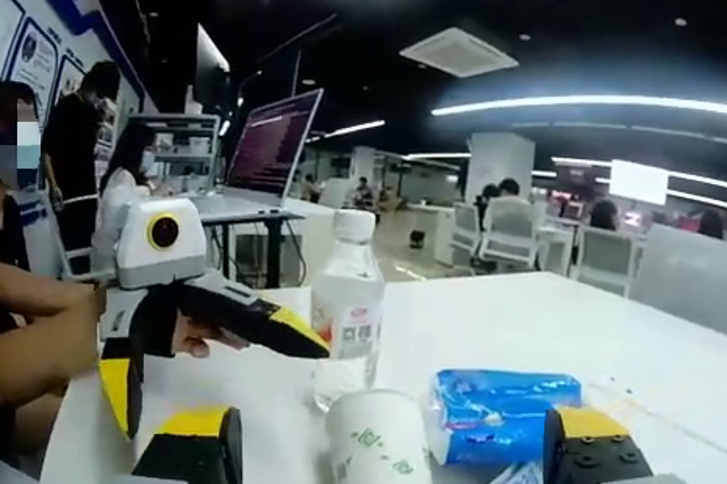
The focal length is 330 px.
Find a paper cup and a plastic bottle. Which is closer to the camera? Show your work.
Paper cup: at (379, 455), depth ≈ 16.5 cm
Plastic bottle: at (347, 291), depth ≈ 24.3 cm
Depths: 16.5 < 24.3
Closer: paper cup
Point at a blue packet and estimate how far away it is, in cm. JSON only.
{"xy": [487, 419], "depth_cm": 21.2}
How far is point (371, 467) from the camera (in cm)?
15.8
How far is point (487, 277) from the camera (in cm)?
85.7
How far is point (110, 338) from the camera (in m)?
0.132
